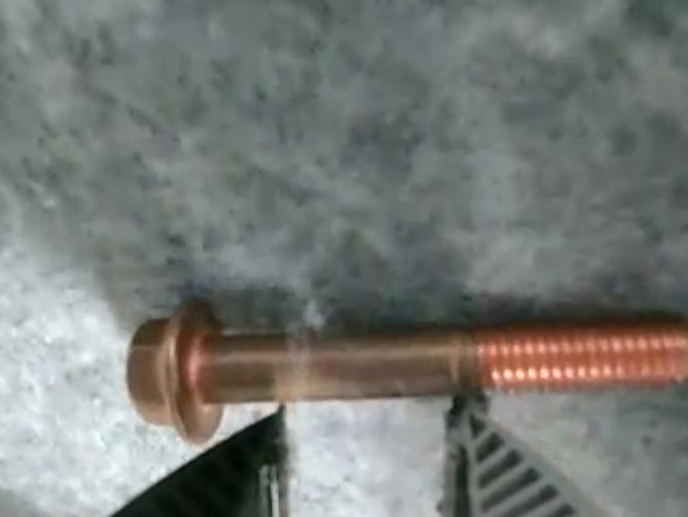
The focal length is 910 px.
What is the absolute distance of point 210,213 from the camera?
12.6 centimetres

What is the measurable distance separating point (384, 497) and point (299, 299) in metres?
0.04

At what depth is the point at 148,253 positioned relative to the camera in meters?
0.13

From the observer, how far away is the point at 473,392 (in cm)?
12.2

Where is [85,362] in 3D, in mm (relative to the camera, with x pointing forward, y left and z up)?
(151, 43, -17)

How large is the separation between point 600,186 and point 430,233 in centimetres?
2.2

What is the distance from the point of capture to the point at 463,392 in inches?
4.81

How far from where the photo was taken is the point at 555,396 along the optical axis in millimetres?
129

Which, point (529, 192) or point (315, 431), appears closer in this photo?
point (529, 192)

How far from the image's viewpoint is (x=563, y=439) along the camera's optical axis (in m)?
0.13

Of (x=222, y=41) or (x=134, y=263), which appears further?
(x=134, y=263)

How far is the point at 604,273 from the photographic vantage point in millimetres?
116

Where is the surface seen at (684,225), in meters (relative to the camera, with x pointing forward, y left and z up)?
(0.110, -0.040, 0.004)

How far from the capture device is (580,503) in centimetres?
10.2

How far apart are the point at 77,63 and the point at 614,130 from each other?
6.7cm

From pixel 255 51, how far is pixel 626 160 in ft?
0.15

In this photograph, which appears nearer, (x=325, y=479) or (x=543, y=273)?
(x=543, y=273)
